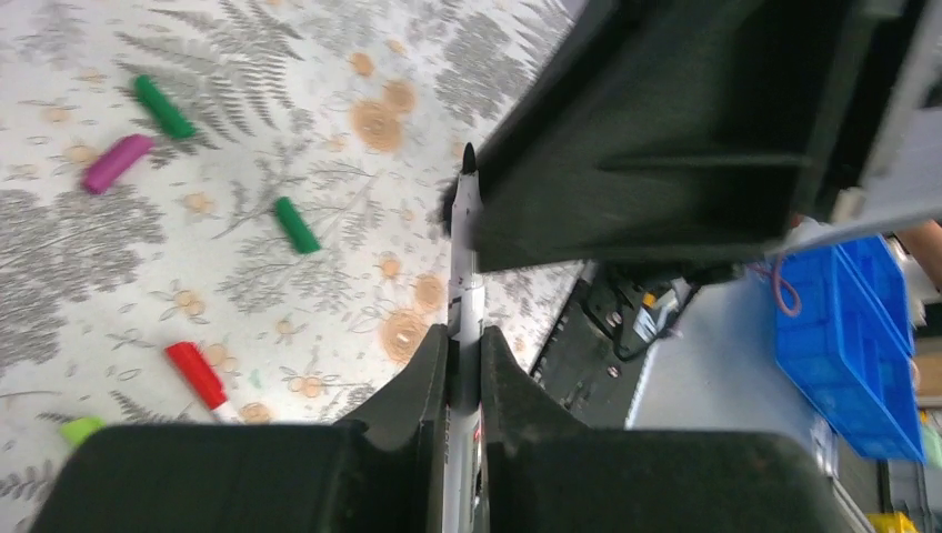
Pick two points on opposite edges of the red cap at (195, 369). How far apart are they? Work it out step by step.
Actual size: about 4.1 cm
Edges: (176, 343), (220, 403)
Size in pixels = sqrt((220 - 176)^2 + (403 - 343)^2) = 74 px
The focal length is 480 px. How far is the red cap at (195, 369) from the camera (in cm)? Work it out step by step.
Depth = focal length * actual size / size in pixels = 480 * 4.1 / 74 = 26.6 cm
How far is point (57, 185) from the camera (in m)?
0.252
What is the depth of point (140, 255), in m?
0.267
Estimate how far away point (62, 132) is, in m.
0.260
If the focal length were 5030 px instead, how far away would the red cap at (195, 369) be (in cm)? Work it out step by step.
Depth = focal length * actual size / size in pixels = 5030 * 4.1 / 74 = 278.7 cm
